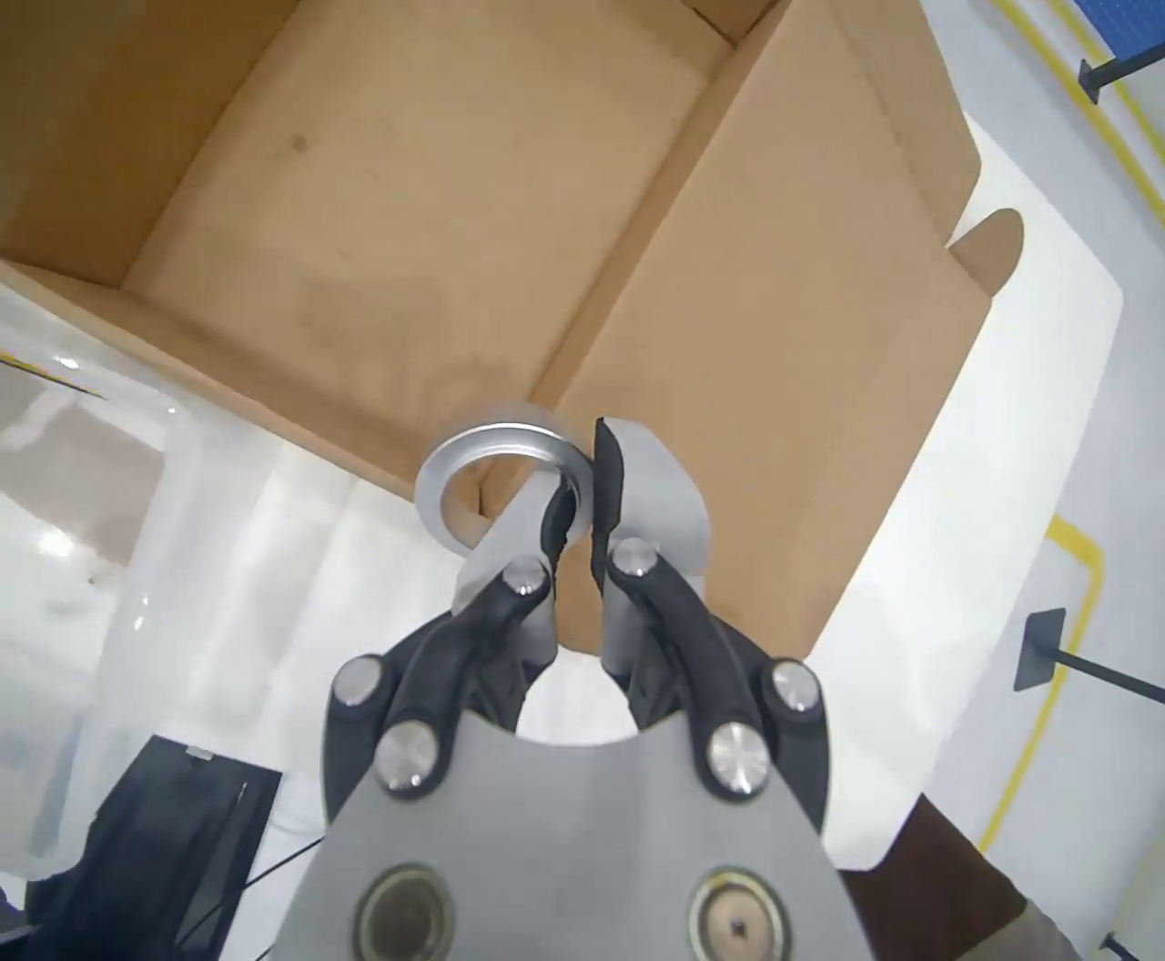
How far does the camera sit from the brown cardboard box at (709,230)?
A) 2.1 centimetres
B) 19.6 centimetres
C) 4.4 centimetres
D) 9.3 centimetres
B

